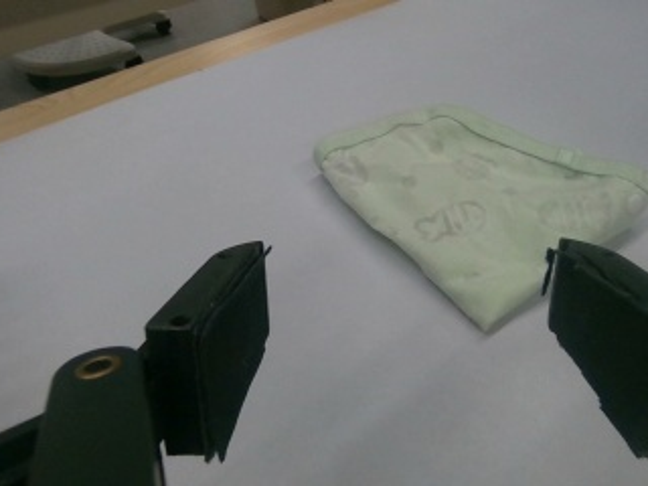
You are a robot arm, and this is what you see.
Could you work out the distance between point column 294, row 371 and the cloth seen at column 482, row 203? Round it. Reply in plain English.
roughly 12 centimeters
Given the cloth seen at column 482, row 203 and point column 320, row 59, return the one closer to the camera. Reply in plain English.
The cloth seen at column 482, row 203, it seems.
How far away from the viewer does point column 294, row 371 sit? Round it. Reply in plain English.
It's 18 centimeters away.
